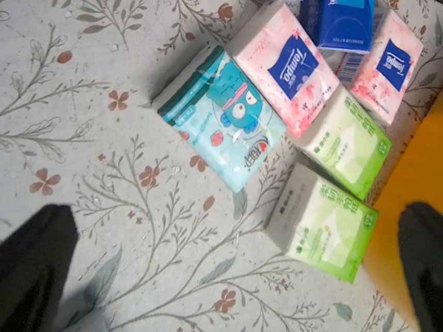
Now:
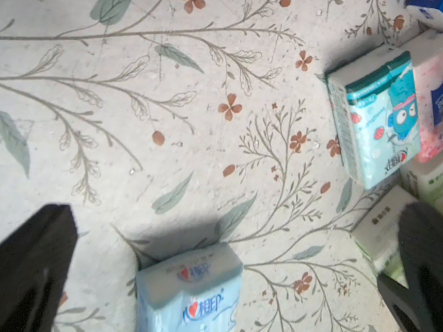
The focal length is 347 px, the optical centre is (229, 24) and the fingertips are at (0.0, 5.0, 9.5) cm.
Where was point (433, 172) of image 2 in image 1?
[315, 140]
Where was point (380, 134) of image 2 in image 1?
[219, 138]
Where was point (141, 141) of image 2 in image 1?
out of view
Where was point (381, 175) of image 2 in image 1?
[244, 172]
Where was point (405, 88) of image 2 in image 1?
[229, 83]
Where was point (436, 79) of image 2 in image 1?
[269, 56]
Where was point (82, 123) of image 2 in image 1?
out of view
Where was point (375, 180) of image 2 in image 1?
[240, 182]
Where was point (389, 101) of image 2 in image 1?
[213, 103]
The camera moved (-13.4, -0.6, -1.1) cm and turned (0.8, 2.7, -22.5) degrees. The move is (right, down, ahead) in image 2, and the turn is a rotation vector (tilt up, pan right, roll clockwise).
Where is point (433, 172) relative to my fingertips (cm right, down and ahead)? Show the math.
Match in image 1: (315, 140)
Lens distortion: small
Corrected for the turn = (315, 140) rotated by (-0.8, -2.7, 22.5) degrees = (247, 165)
Parallax in x = 247 - 433 = -186 px
Pixels from centre = 247 - 229 = 18 px
Depth = (focal length * move right - pixels from centre * move ahead) / parallax = (347 * (-13.4) - 18 * (-1.1)) / (-186) = (-4649.8 - (-19.8)) / (-186) = -4630 / (-186) = 24.9 cm
Right of the camera ≈ 14.7 cm
Down from the camera ≈ 10.0 cm
From the fingertips = (right, down, depth) - fingertips = (14.7, 10.0, 24.9) - (0.0, 5.0, 9.5) = (14.7, 5.0, 15.4) cm
Would the fingertips close on that exact spot? no
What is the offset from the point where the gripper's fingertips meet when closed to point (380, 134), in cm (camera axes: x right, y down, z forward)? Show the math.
Match in image 1: (219, 138)
Lens distortion: small
Corrected for the turn = (219, 138) rotated by (-0.8, -2.7, 22.5) degrees = (159, 128)
Parallax in x = 159 - 380 = -221 px
Pixels from centre = 159 - 229 = -70 px
Depth = (focal length * move right - pixels from centre * move ahead) / parallax = (347 * (-13.4) - (-70) * (-1.1)) / (-221) = (-4649.8 - 77) / (-221) = -4726.8 / (-221) = 21.4 cm
Right of the camera ≈ 9.3 cm
Down from the camera ≈ 6.4 cm
From the fingertips = (right, down, depth) - fingertips = (9.3, 6.4, 21.4) - (0.0, 5.0, 9.5) = (9.3, 1.4, 11.9) cm
Would the fingertips close on that exact spot? no
